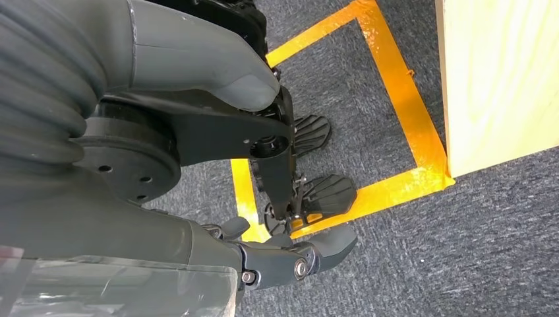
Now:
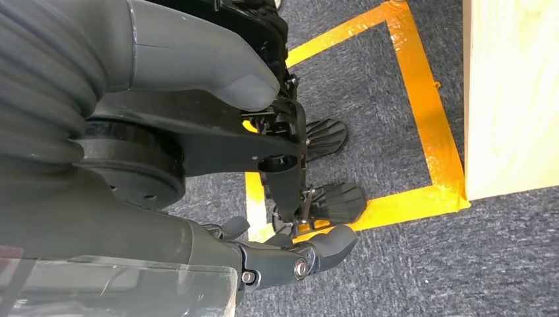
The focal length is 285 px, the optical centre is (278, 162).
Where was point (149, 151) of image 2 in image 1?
[144, 130]
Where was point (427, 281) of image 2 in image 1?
[423, 260]
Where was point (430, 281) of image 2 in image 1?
[425, 259]
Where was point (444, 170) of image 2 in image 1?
[427, 151]
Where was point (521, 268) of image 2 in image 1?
[509, 235]
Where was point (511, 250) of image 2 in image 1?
[498, 220]
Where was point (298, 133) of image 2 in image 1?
[286, 114]
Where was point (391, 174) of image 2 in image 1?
[376, 161]
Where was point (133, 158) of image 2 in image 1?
[129, 135]
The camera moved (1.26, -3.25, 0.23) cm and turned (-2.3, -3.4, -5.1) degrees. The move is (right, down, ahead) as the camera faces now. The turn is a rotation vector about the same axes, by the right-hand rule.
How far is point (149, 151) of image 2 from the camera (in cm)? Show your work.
In image 1: (144, 130)
Lens distortion: small
Corrected for the turn = (144, 130) rotated by (2.3, 3.4, 5.1) degrees = (167, 108)
Disparity in y = 108 − 151 = -43 px
Pixels from centre = 108 − 162 = -54 px
Depth = (focal length × move down − pixels from centre × move ahead) / disparity = (285 × (-3.25) − (-54) × 0.23) / (-43) = (-926.25 − (-12.42)) / (-43) = -913.83 / (-43) = 21.3 cm
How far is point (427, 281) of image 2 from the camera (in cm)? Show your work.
In image 1: (423, 260)
Lens distortion: small
Corrected for the turn = (423, 260) rotated by (2.3, 3.4, 5.1) degrees = (434, 264)
Disparity in y = 264 − 281 = -17 px
Pixels from centre = 264 − 162 = 102 px
Depth = (focal length × move down − pixels from centre × move ahead) / disparity = (285 × (-3.25) − 102 × 0.23) / (-17) = (-926.25 − 23.46) / (-17) = -949.71 / (-17) = 55.9 cm
